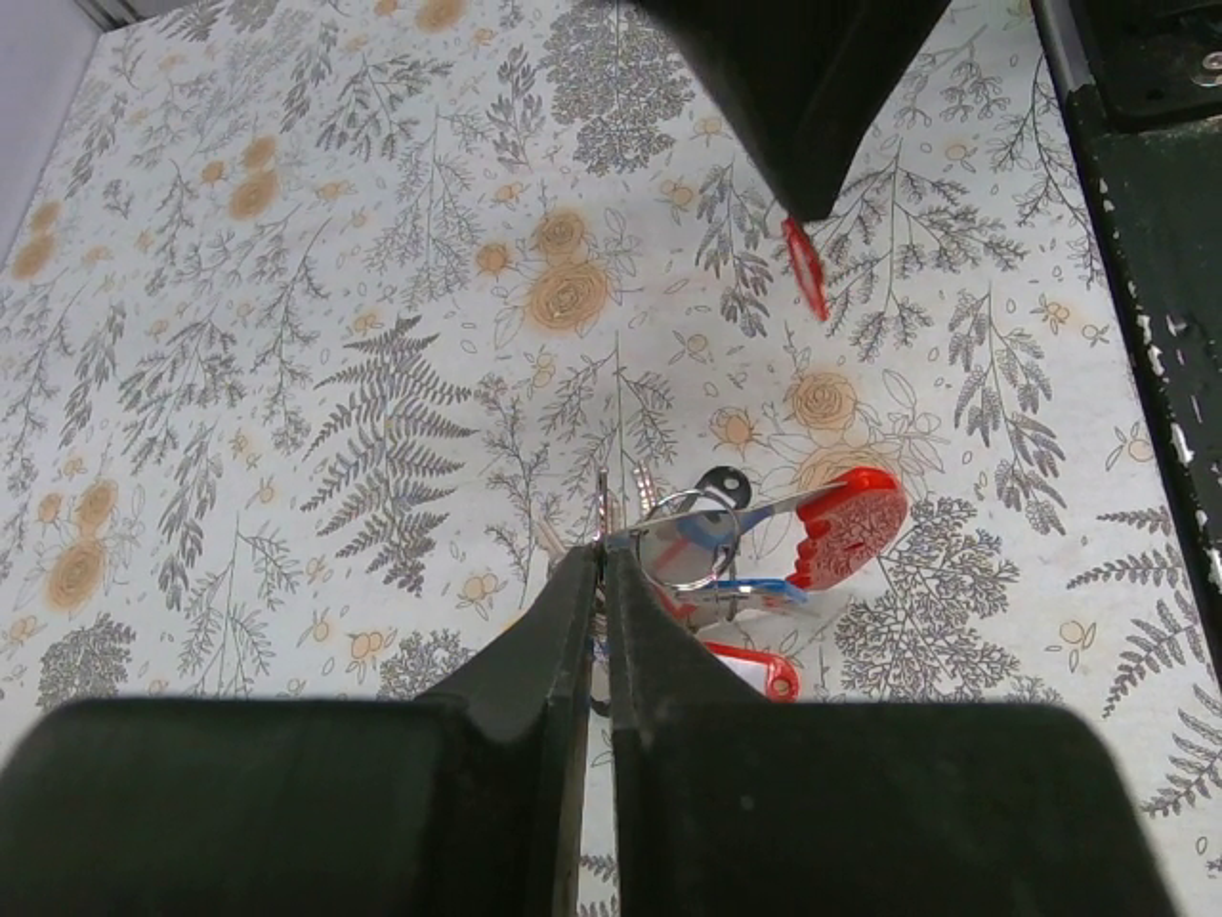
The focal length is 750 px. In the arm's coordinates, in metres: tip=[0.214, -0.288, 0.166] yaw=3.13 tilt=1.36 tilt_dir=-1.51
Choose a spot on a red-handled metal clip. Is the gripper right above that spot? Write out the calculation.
Red-handled metal clip: at (770, 673)
Going straight down, the gripper lands at: (731, 692)
Gap right in the picture ≈ 0.016 m
Gap up in the picture ≈ 0.005 m
Picture right, in the arm's axes = (cos(yaw), sin(yaw)) = (cos(3.13), sin(3.13)) = (-1.000, 0.012)
Picture up, in the arm's axes = (-sin(yaw), cos(yaw)) = (-0.012, -1.000)
Move = gap right × picture right + gap up × picture up = 0.016 × (-1.000, 0.012) + 0.005 × (-0.012, -1.000) = (-0.016, -0.005) m
Goal = tip + move = (0.214, -0.288) + (-0.016, -0.005) = (0.198, -0.293) m
Length of the move = √((-0.016)² + (-0.005)²) = 0.017 m
Lined up (within 0.02 m)? 0.017 < 0.02, so yes
